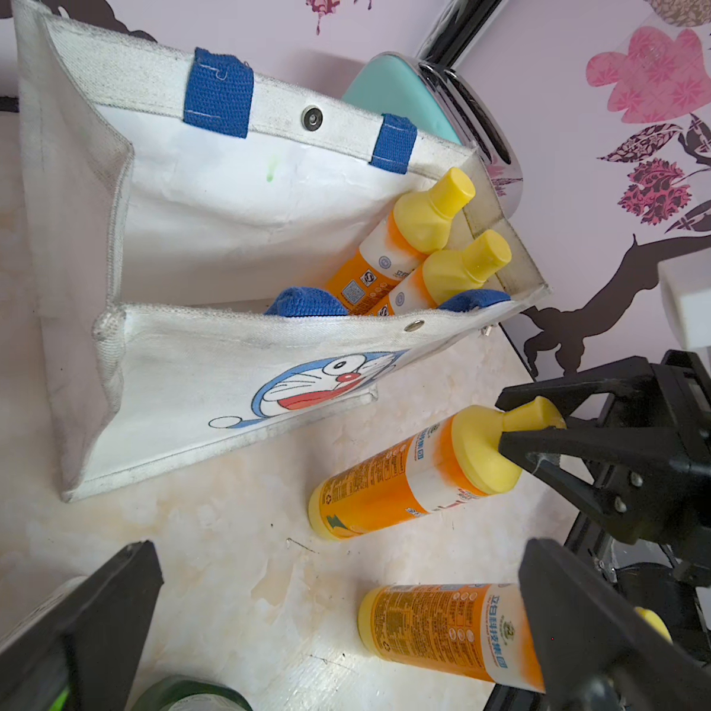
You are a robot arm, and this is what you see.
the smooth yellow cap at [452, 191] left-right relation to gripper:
Right
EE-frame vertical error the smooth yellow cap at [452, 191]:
Up by 4.7 centimetres
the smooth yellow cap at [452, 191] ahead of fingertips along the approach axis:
25.6 centimetres
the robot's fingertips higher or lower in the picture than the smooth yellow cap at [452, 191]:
Lower
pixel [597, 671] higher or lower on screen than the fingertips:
Lower
